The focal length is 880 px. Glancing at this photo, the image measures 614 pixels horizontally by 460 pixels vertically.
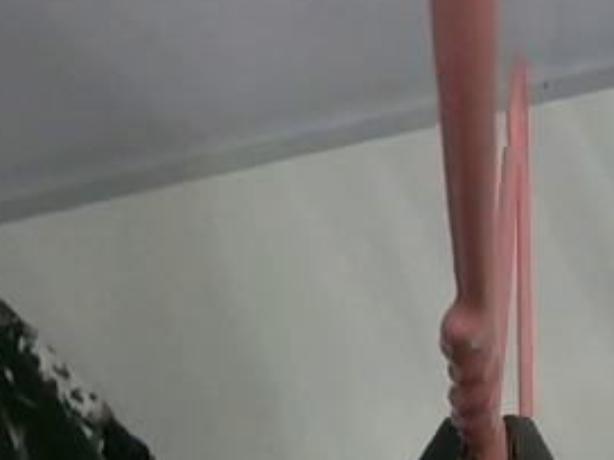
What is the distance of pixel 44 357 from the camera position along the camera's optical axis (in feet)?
1.418

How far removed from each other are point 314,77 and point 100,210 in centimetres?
17.8

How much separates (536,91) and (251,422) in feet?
1.168

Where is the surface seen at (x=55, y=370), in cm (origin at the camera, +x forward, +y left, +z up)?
(43.6, 11.5, -6.7)

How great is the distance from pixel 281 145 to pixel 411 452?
265 mm

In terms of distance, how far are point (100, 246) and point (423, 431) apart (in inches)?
10.18

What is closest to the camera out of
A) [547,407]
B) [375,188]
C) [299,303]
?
[547,407]

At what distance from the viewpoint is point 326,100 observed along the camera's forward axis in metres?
0.683

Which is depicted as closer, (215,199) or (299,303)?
(299,303)

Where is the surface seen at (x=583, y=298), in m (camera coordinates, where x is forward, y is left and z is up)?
(0.595, -0.192, -0.047)

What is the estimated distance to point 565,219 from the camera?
2.073 ft

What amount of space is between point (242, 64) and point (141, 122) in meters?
0.084

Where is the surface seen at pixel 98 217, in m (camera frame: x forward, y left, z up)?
(0.661, 0.142, 0.007)

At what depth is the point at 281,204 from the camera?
65.6 cm

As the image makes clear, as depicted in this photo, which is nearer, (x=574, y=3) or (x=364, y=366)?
(x=364, y=366)

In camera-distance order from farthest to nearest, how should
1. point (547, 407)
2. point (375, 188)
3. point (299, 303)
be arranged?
point (375, 188), point (299, 303), point (547, 407)

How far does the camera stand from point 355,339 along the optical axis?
0.590 meters

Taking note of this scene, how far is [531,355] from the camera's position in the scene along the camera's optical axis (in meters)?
0.571

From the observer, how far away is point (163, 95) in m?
0.641

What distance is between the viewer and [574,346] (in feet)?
1.885

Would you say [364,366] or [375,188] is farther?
[375,188]

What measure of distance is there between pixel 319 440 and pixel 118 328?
15.5cm

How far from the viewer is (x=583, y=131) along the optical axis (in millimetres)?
678
